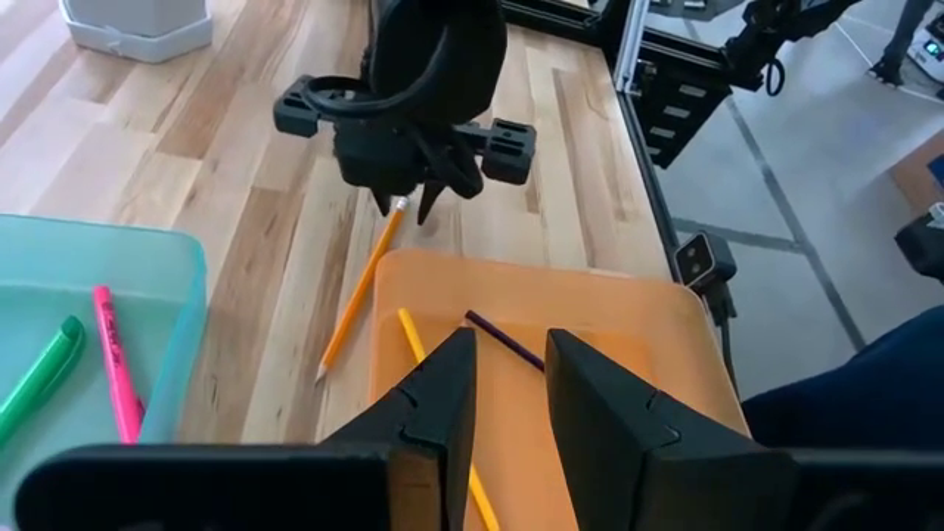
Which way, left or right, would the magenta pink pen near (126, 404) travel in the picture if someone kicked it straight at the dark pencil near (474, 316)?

right

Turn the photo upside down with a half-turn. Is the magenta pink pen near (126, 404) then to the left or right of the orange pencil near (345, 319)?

right

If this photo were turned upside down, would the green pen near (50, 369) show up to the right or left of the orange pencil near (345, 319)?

right

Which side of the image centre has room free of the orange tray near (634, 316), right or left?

left

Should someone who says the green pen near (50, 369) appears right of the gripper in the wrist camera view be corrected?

yes

